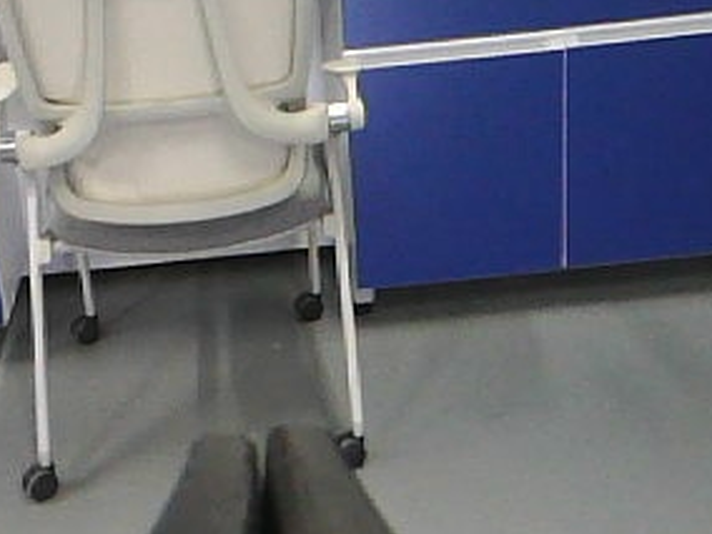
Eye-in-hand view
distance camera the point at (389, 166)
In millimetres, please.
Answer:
2228
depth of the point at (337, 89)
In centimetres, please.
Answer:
213.6
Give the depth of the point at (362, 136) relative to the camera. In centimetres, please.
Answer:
219.4
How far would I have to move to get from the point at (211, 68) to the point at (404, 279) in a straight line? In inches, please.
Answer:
30.8
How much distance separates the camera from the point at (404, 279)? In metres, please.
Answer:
2.329
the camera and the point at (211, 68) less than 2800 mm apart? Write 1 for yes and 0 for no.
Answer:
1
